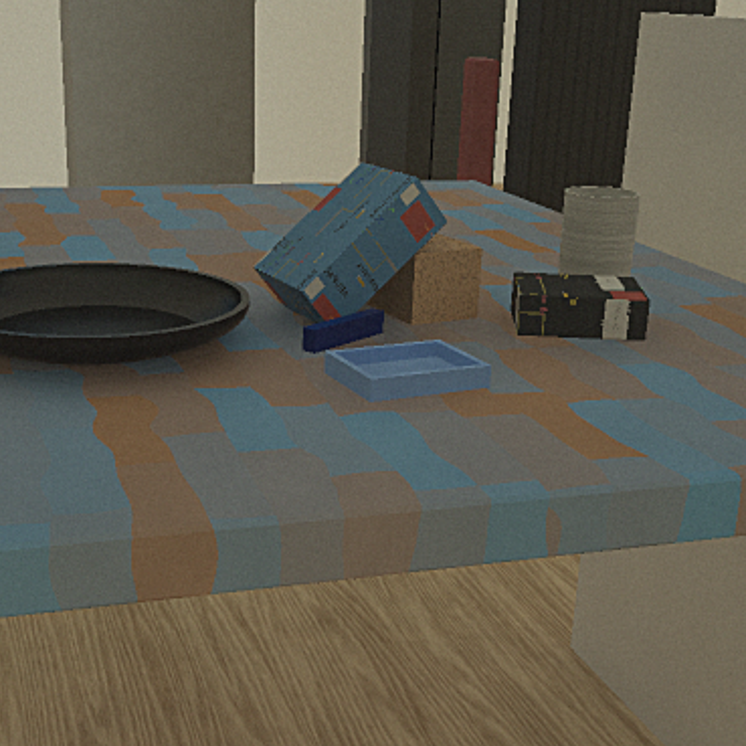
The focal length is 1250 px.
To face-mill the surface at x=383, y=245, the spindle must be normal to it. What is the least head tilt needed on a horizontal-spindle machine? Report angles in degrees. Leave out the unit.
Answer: 0
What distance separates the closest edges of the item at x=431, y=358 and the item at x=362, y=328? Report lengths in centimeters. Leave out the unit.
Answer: 3.5
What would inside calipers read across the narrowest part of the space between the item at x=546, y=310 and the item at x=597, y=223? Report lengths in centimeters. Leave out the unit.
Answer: 0.8
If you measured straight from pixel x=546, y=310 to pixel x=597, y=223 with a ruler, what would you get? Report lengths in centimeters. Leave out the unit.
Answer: 8.7
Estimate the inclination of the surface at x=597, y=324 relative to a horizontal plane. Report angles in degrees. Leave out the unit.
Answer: 90
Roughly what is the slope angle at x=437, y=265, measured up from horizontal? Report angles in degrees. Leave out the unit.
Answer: 90
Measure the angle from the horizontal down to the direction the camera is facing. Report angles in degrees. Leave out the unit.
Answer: 17
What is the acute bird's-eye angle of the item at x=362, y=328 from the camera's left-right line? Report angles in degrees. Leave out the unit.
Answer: 52
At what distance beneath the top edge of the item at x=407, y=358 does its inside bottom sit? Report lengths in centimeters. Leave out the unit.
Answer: 0.8
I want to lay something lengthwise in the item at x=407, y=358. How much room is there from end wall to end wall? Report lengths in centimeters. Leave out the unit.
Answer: 6.3
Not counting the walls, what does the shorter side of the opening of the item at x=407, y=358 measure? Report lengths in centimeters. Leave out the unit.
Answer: 4.6
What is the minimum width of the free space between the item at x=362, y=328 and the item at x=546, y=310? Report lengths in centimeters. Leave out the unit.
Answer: 8.0
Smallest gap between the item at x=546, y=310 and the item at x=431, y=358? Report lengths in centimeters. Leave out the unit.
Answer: 7.7
